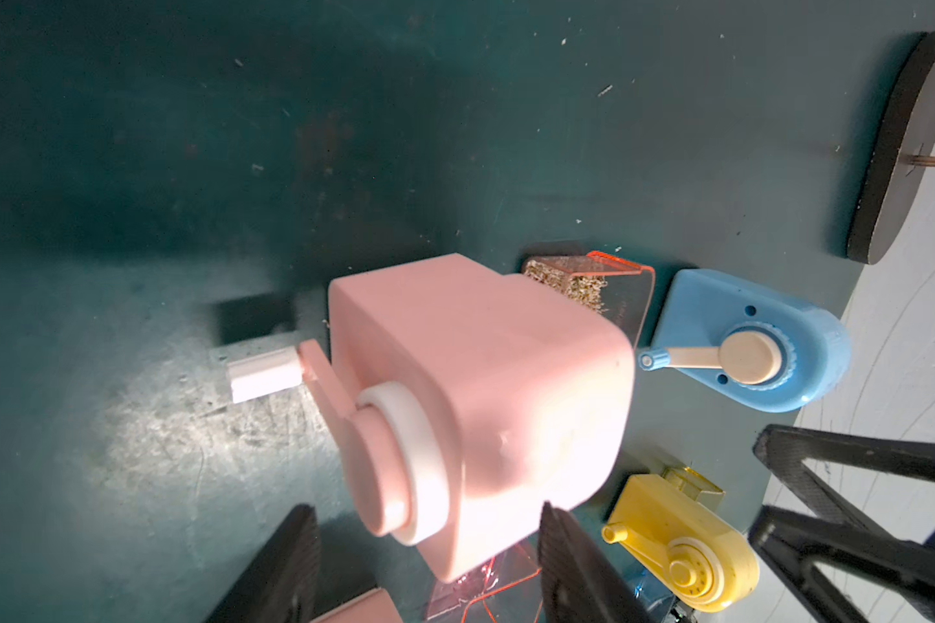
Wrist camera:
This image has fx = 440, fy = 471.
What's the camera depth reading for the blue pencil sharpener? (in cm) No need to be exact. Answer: Somewhere near 22 centimeters.
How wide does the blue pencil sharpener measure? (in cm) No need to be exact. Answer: Maybe 6 centimeters.
